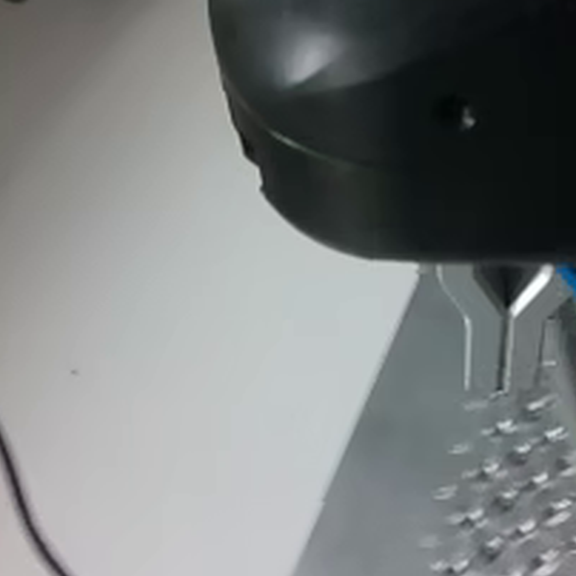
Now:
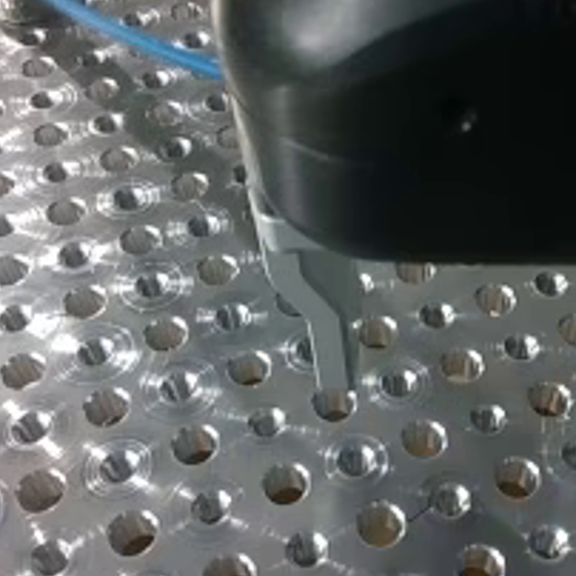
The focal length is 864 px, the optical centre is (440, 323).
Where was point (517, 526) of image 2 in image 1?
out of view
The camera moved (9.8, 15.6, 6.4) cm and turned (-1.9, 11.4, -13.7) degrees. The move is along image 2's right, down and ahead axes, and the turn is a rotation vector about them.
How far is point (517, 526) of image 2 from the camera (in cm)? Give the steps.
In image 1: out of view, so can't triangulate
Depth: about 16.4 cm
